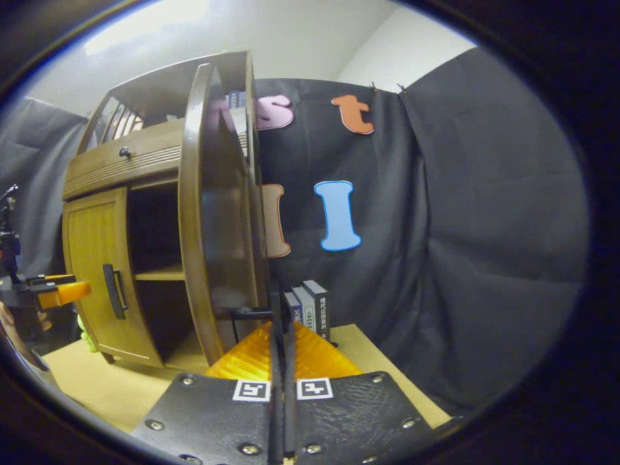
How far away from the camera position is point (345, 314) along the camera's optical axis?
79.1cm

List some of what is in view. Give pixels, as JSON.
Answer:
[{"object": "light wooden tabletop", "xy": [126, 381]}]

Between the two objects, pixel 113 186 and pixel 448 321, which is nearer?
pixel 113 186

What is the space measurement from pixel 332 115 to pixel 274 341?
1014 mm

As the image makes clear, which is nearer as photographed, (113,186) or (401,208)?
(113,186)

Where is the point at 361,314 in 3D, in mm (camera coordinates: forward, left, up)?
(799, -228, -388)

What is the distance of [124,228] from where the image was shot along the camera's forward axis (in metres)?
0.30

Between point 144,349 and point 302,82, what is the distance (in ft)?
4.65

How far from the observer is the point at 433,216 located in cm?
78.3

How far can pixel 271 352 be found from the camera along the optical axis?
0.09 m

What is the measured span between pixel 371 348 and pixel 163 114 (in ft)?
4.51

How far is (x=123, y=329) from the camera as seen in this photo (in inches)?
11.33

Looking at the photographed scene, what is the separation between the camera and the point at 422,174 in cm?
81.9

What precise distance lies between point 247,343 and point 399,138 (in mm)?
1053

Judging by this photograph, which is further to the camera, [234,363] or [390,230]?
[390,230]

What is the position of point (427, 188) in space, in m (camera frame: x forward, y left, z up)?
(0.811, -0.539, 0.222)

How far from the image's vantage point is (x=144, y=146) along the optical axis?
0.31m

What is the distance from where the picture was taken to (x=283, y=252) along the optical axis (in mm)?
772
